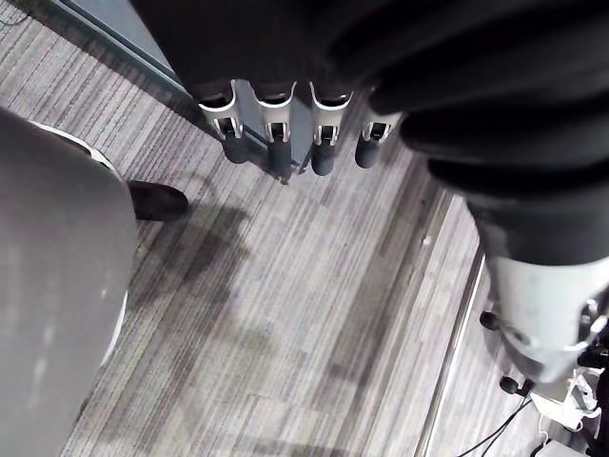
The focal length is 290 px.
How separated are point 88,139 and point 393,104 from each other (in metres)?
0.561

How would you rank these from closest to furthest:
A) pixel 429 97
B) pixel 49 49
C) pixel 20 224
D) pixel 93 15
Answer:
1. pixel 429 97
2. pixel 20 224
3. pixel 93 15
4. pixel 49 49

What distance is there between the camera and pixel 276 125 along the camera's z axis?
0.147 metres

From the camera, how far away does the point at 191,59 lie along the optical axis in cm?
7.6

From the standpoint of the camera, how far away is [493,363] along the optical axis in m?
1.018

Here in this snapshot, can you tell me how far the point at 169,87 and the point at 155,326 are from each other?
0.407m

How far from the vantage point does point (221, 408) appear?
1.910ft

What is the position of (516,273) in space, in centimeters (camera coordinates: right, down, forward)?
(5.8, 1.1, 8.3)

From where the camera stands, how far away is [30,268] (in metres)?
0.110

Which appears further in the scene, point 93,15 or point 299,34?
point 93,15

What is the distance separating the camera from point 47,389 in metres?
0.127

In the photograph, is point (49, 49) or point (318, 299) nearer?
point (49, 49)

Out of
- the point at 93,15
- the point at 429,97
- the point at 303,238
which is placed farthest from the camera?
the point at 303,238

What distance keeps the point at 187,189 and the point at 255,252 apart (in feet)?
0.585

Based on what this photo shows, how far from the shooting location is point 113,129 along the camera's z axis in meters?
0.480

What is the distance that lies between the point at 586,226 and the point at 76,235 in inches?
7.44

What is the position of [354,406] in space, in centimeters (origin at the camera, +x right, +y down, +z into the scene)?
(10.6, 43.1, 73.5)

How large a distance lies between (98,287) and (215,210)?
0.432m

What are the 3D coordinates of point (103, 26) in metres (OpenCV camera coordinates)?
(-0.269, -0.269, 0.369)

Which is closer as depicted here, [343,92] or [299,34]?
[299,34]

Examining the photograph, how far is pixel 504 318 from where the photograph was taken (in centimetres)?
9.9

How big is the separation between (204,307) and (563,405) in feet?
4.086

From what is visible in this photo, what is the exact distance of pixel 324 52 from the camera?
6.6 cm
